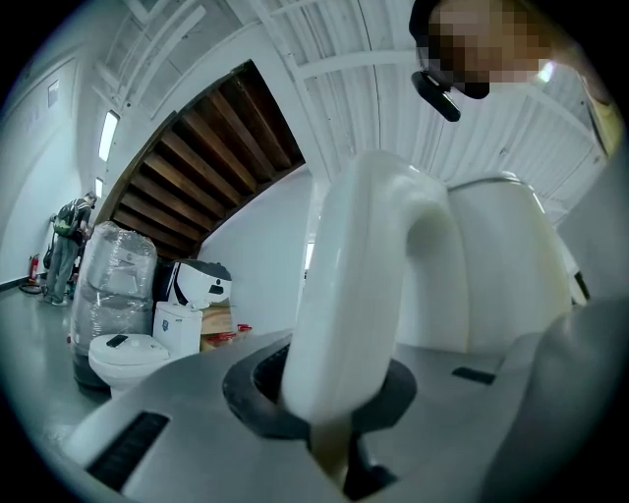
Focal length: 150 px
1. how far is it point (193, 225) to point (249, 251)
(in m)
1.03 m
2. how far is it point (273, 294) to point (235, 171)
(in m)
1.41 m
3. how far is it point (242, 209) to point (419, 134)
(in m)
2.45 m
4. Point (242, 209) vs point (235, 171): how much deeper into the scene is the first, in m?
0.54 m
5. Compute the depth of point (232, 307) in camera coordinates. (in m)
1.47 m
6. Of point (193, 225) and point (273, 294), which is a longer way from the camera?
point (193, 225)
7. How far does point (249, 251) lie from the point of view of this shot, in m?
1.65 m
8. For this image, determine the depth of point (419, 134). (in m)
1.19 m
